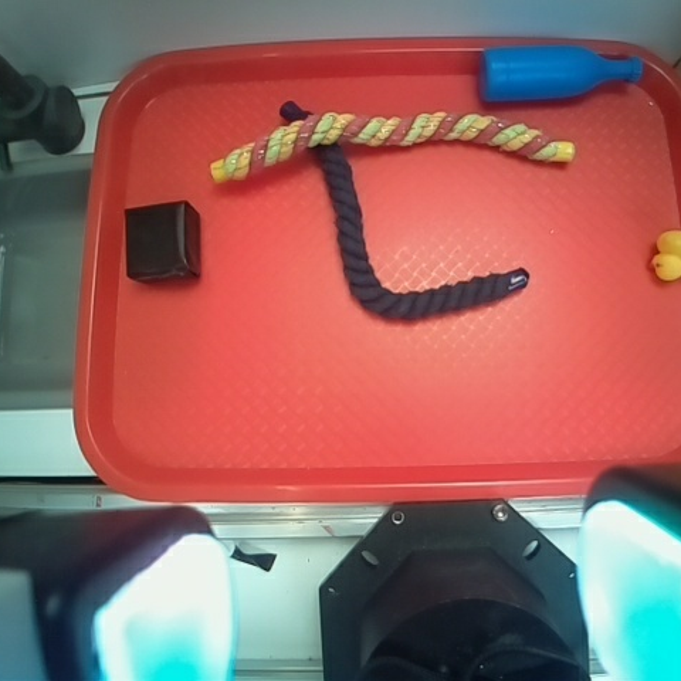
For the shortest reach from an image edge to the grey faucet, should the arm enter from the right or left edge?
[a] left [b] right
[a]

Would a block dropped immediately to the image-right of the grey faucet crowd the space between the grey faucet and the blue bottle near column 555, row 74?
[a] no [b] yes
[b]

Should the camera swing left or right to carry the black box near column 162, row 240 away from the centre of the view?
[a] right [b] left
[a]

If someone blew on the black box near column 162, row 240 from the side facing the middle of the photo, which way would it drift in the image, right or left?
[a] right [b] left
[b]

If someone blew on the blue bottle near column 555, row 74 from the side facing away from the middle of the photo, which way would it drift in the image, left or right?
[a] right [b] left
[b]

